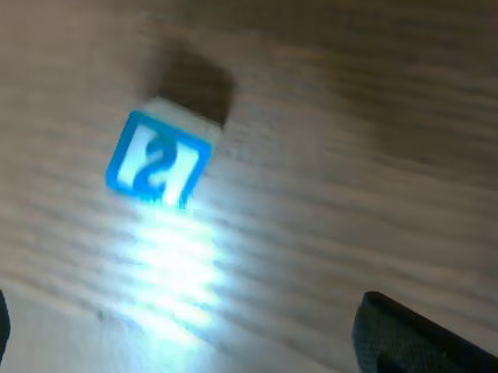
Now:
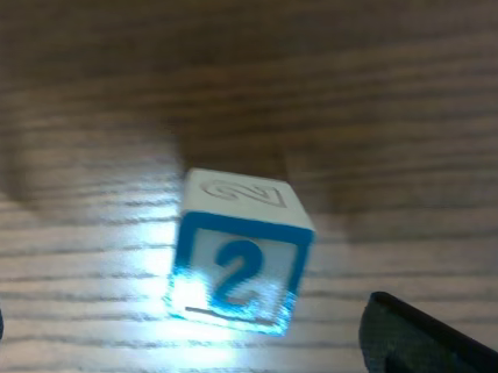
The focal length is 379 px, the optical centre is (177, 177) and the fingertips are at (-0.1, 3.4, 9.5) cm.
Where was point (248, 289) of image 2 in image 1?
[161, 176]
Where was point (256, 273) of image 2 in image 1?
[169, 166]
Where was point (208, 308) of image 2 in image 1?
[133, 185]
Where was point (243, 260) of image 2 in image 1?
[162, 154]
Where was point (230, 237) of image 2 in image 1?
[157, 135]
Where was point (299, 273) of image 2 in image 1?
[198, 174]
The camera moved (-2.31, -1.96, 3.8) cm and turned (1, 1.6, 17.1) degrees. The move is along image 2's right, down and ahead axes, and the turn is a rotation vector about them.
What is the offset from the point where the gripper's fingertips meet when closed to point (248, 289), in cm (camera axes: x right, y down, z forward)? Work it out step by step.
In image 1: (161, 176)
Lens distortion: small
Corrected for the turn = (161, 176) rotated by (-1, -1.6, -17.1) degrees = (152, 189)
Shift in y = 189 − 289 = -100 px
Pixels from centre = 189 − 177 = 12 px
Depth = (focal length × move down − pixels from centre × move ahead) / shift = (379 × (-1.96) − 12 × 3.8) / (-100) = (-742.84 − 45.6) / (-100) = -788.44 / (-100) = 7.9 cm
Right of the camera = (x − centre x) × depth / focal length = (248 − 177) × 7.9 / 379 = 1.5 cm
Down from the camera = (y − centre y) × depth / focal length = (289 − 177) × 7.9 / 379 = 2.3 cm
Offset = (right, down, depth) − fingertips = (1.5, 2.3, 7.9) − (-0.1, 3.4, 9.5) = (1.6, -1.1, -1.6) cm
Between the fingers? maybe
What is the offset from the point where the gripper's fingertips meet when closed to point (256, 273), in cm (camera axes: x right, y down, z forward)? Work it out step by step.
In image 1: (169, 166)
Lens distortion: small
Corrected for the turn = (169, 166) rotated by (-1, -1.6, -17.1) degrees = (157, 177)
Shift in x = 157 − 256 = -99 px
Pixels from centre = 157 − 177 = -20 px
Depth = (focal length × move right − pixels from centre × move ahead) / shift = (379 × (-2.31) − (-20) × 3.8) / (-99) = (-875.49 − (-76)) / (-99) = -799.49 / (-99) = 8.1 cm
Right of the camera = (x − centre x) × depth / focal length = (256 − 177) × 8.1 / 379 = 1.7 cm
Down from the camera = (y − centre y) × depth / focal length = (273 − 177) × 8.1 / 379 = 2.1 cm
Offset = (right, down, depth) − fingertips = (1.7, 2.1, 8.1) − (-0.1, 3.4, 9.5) = (1.8, -1.3, -1.4) cm
Between the fingers? no
